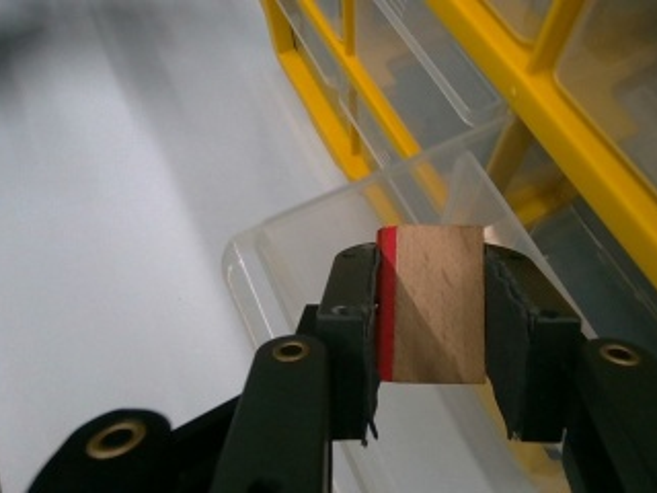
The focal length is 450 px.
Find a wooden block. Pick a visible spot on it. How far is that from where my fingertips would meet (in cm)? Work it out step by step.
Where the fingertips would meet: at (418, 272), depth: about 11.2 cm
Wooden block: at (430, 276), depth: about 8.3 cm
Ahead = object depth - fingertip depth = 8.3 - 11.2 = -2.9 cm
Right of the fingertips: about 0.0 cm
Down from the fingertips: about -0.1 cm
Straight-line distance = sqrt(ahead^2 + right^2 + down^2) = sqrt((-2.9)^2 + 0.0^2 + (-0.1)^2) = 2.9 cm
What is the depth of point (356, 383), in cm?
7.1
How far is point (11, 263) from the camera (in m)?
0.325
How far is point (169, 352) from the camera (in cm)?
30.3
